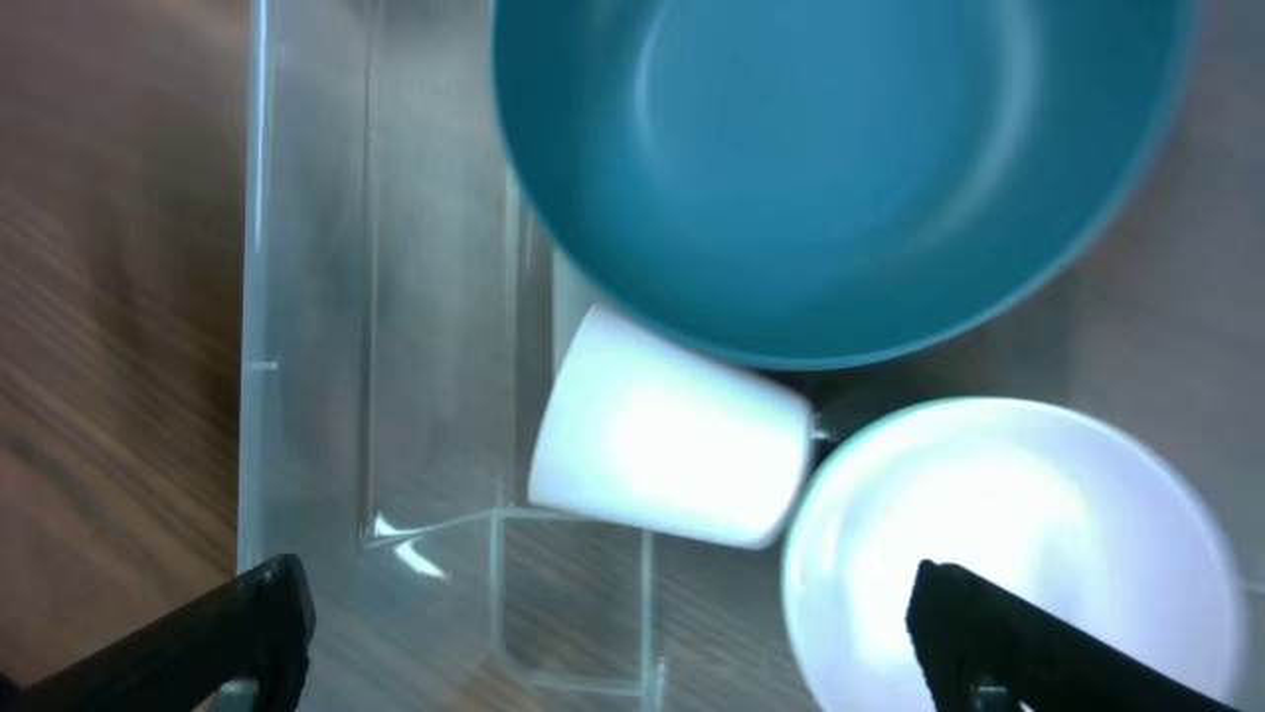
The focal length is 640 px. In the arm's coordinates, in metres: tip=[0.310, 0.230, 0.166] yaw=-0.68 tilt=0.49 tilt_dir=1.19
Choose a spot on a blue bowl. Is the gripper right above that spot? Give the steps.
Blue bowl: pixel (823, 169)
Going straight down, the gripper lands at: (682, 477)
Error right in the image ≈ 0.049 m
Error up in the image ≈ 0.109 m
Image right, in the arm's axes = (cos(yaw), sin(yaw)) = (cos(-0.68), sin(-0.68)) = (0.778, -0.629)
Image up, in the arm's axes = (-sin(yaw), cos(yaw)) = (0.629, 0.778)
Move = error right × image right + error up × image up = 0.049 × (0.778, -0.629) + 0.109 × (0.629, 0.778) = (0.107, 0.054) m
New position = tip + move = (0.310, 0.230) + (0.107, 0.054) = (0.417, 0.284) m
Length of the move = √(0.107² + 0.054²) = 0.120 m
Lined up (within 0.02 m)? 0.120 ≥ 0.02, so no
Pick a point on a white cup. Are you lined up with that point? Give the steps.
White cup: pixel (674, 442)
Going straight down, the gripper lands at: (682, 477)
Error right in the image ≈ -0.002 m
Error up in the image ≈ 0.011 m
Image right, in the arm's axes = (cos(yaw), sin(yaw)) = (cos(-0.68), sin(-0.68)) = (0.778, -0.629)
Image up, in the arm's axes = (-sin(yaw), cos(yaw)) = (0.629, 0.778)
Move = error right × image right + error up × image up = -0.002 × (0.778, -0.629) + 0.011 × (0.629, 0.778) = (0.005, 0.010) m
New position = tip + move = (0.310, 0.230) + (0.005, 0.010) = (0.315, 0.240) m
Length of the move = √(0.005² + 0.010²) = 0.011 m
Lined up (within 0.02 m)? 0.011 < 0.02, so yes
